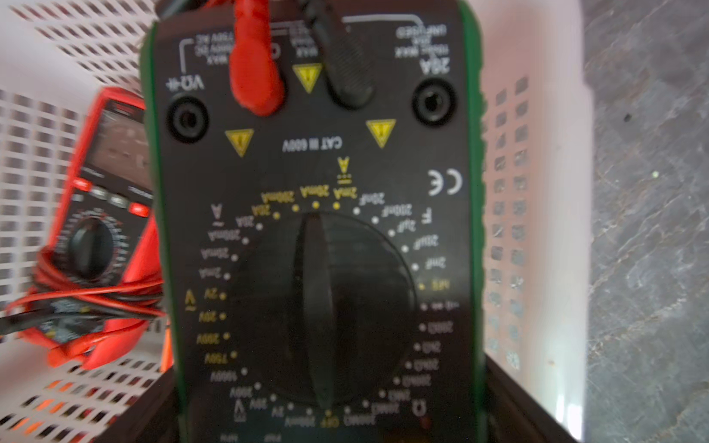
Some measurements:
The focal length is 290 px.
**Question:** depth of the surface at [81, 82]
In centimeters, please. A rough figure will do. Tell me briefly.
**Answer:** The surface at [81, 82] sits 20 cm from the camera.

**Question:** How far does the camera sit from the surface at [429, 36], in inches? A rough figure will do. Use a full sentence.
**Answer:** Looking through the camera, the surface at [429, 36] is about 3 in away.

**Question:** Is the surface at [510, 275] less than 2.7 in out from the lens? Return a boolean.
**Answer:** False

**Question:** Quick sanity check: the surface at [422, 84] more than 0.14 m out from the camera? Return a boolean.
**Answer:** False

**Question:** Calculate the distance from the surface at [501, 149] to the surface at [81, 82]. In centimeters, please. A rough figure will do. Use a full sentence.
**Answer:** The direct distance between the surface at [501, 149] and the surface at [81, 82] works out to 29 cm.

